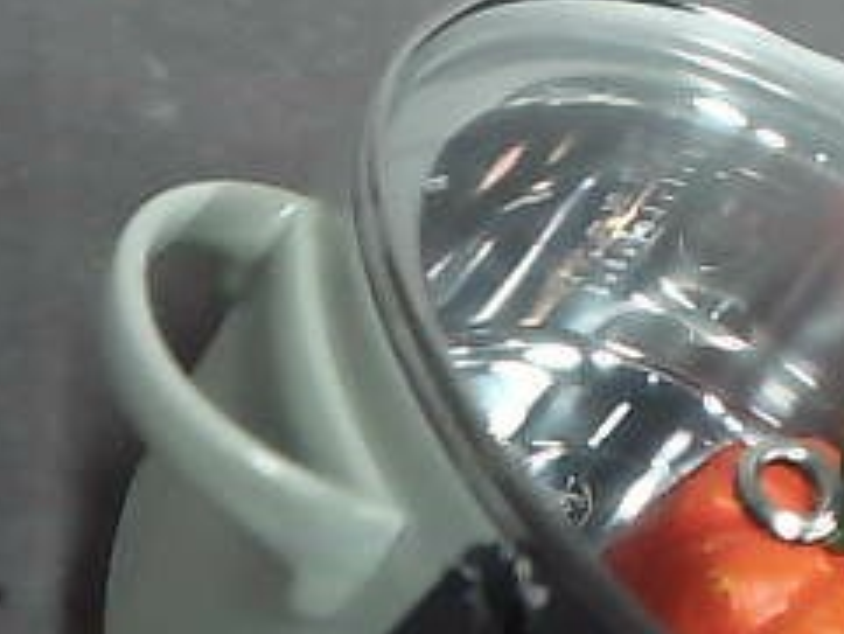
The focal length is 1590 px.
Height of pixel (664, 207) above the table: 4.1 inches
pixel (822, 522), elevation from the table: 4.2 inches
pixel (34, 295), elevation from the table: 0.0 inches
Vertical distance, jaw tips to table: 7.2 inches
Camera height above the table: 10.7 inches
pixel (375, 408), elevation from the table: 5.0 inches
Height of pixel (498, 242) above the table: 3.8 inches
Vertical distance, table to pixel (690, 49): 5.4 inches
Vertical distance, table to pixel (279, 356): 4.5 inches
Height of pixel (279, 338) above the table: 4.6 inches
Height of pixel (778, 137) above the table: 5.0 inches
